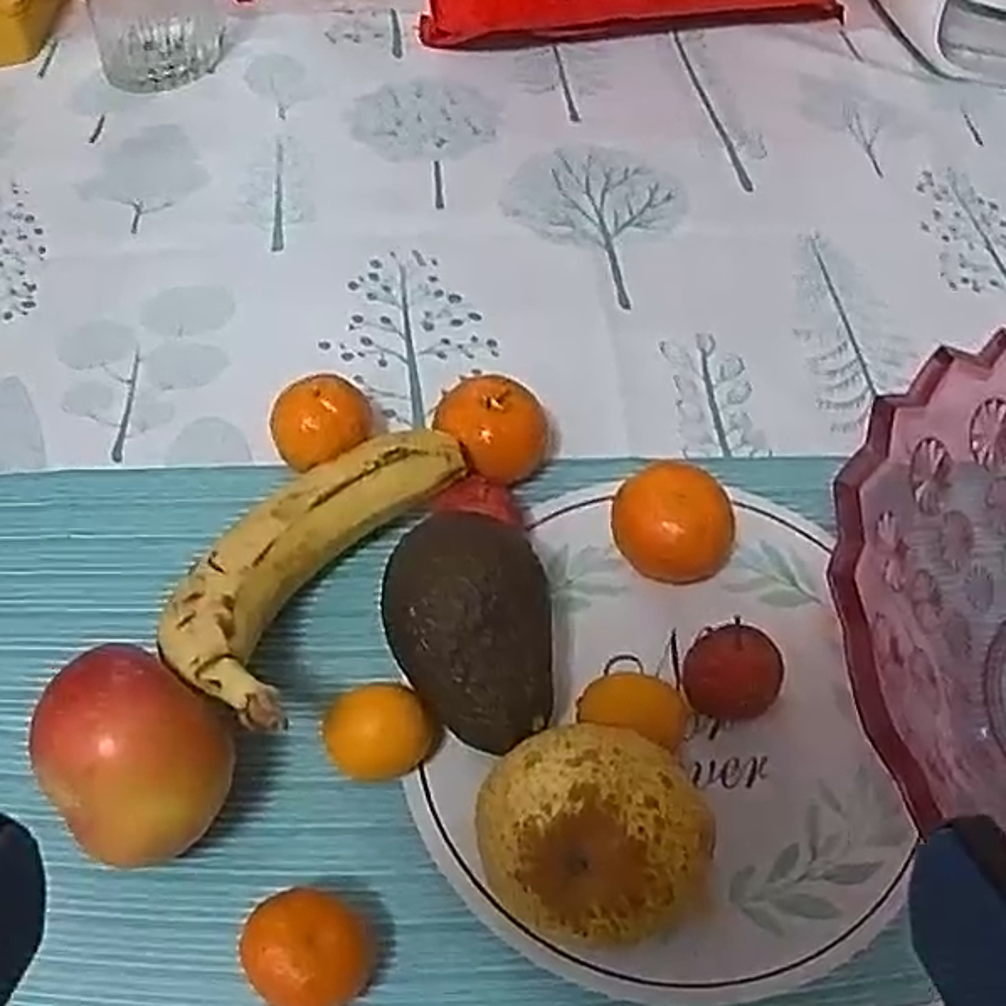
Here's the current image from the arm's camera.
Of the spotted yellow banana at column 232, row 594 and the red-and-yellow apple at column 130, row 746, the one in front from the camera's view is the red-and-yellow apple.
Side to side, the width of the dark green avocado at column 466, row 601 is about 0.052 meters.
At its longest, the dark green avocado at column 466, row 601 measures roughly 0.076 meters.
The distance from the camera to the small red fruit at column 737, row 670 is 0.343 meters.
